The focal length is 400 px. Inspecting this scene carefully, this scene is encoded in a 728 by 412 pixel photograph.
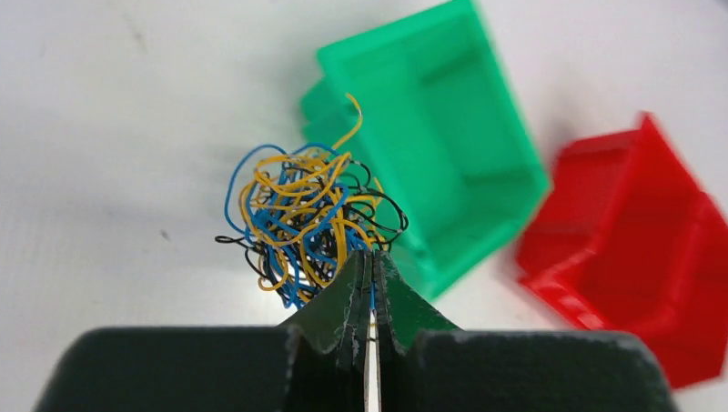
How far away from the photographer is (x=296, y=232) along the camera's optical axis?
171 millimetres

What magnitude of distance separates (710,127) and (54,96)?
0.742 meters

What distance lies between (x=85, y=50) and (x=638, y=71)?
21.92 inches

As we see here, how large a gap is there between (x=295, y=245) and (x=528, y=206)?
0.623 feet

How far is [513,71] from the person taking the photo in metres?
0.377

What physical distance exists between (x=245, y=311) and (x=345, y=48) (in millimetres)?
173

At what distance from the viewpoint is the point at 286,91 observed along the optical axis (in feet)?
0.914

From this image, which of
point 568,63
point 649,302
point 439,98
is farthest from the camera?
point 568,63

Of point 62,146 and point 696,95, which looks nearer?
point 62,146

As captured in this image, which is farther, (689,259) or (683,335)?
(683,335)

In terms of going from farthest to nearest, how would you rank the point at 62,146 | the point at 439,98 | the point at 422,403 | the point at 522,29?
1. the point at 522,29
2. the point at 439,98
3. the point at 62,146
4. the point at 422,403

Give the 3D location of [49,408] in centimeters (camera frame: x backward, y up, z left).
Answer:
(-3.1, -1.6, 2.4)

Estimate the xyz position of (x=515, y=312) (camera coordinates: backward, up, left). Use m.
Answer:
(-0.360, -0.099, -0.141)

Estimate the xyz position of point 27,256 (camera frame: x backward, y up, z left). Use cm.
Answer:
(-21.3, -2.7, 17.9)

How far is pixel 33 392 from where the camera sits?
8.27 inches

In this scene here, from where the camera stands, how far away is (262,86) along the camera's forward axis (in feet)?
0.891

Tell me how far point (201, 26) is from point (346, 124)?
0.125m

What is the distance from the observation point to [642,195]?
0.401 metres

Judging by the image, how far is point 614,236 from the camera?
1.344 feet

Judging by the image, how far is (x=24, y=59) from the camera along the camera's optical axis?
0.218m

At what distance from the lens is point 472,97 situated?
28.0 cm

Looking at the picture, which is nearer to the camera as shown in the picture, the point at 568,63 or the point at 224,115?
the point at 224,115

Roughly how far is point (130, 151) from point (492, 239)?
0.248 meters
